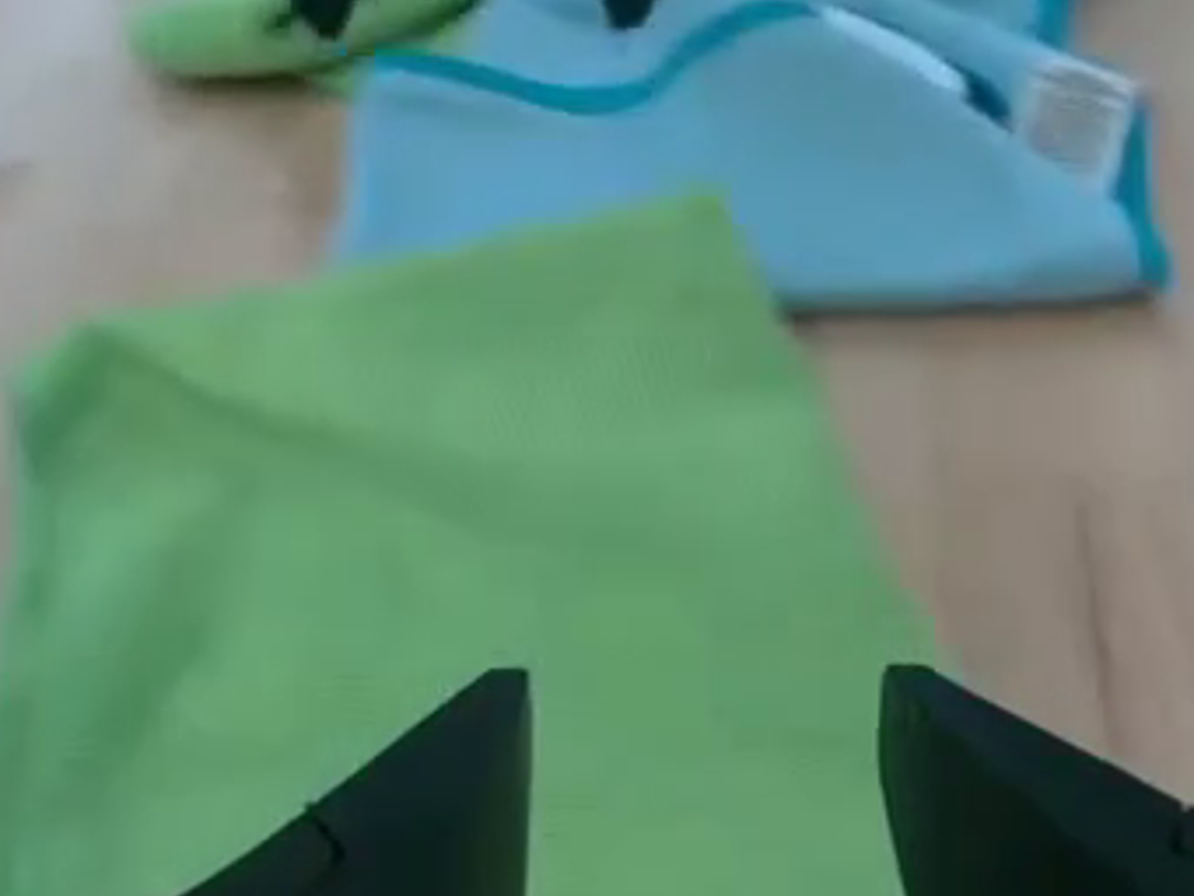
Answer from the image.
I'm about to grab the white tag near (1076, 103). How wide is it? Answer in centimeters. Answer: 2.6
